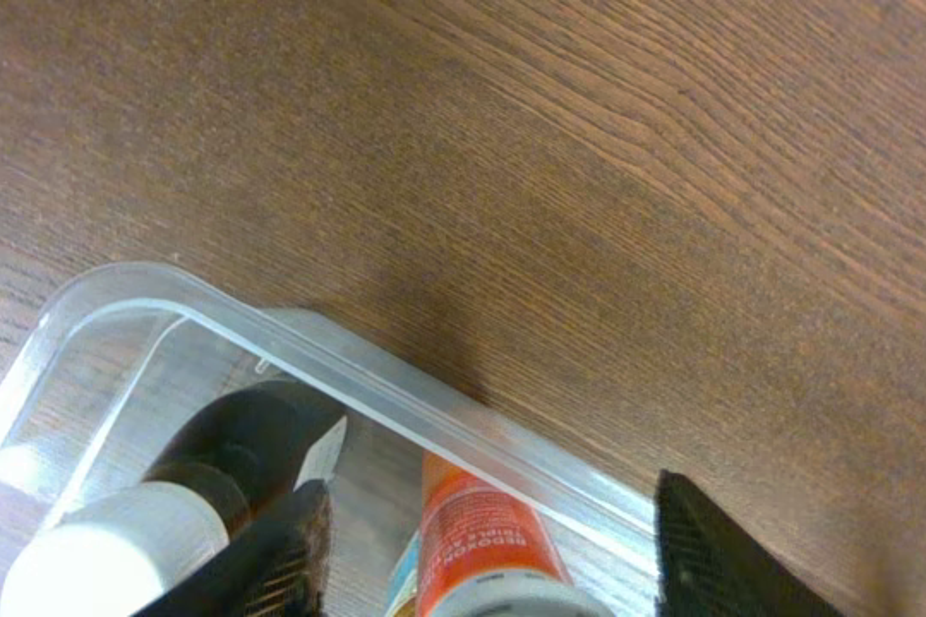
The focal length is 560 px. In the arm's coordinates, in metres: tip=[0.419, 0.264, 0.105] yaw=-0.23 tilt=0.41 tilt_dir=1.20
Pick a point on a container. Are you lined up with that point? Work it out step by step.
Container: at (146, 343)
Where the gripper would land: (455, 393)
Error right in the image ~ -0.113 m
Error up in the image ~ 0.018 m
Image right, in the arm's axes = (cos(yaw), sin(yaw)) = (cos(-0.23), sin(-0.23)) = (0.974, -0.228)
Image up, in the arm's axes = (-sin(yaw), cos(yaw)) = (0.228, 0.974)
Move = error right * image right + error up * image up = -0.113 * (0.974, -0.228) + 0.018 * (0.228, 0.974) = (-0.106, 0.043) m
Target = tip + move = (0.419, 0.264) + (-0.106, 0.043) = (0.313, 0.307) m
Distance to move = sqrt((-0.106)**2 + 0.043**2) = 0.114 m
Lined up (within 0.02 m)? 0.114 >= 0.02, so no
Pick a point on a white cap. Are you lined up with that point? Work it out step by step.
White cap: at (96, 566)
Where the gripper would land: (455, 393)
Error right in the image ~ -0.061 m
Error up in the image ~ -0.008 m
Image right, in the arm's axes = (cos(yaw), sin(yaw)) = (cos(-0.23), sin(-0.23)) = (0.974, -0.228)
Image up, in the arm's axes = (-sin(yaw), cos(yaw)) = (0.228, 0.974)
Move = error right * image right + error up * image up = -0.061 * (0.974, -0.228) + (-0.008) * (0.228, 0.974) = (-0.061, 0.006) m
Target = tip + move = (0.419, 0.264) + (-0.061, 0.006) = (0.358, 0.270) m
Distance to move = sqrt((-0.061)**2 + 0.006**2) = 0.061 m
Lined up (within 0.02 m)? 0.061 >= 0.02, so no
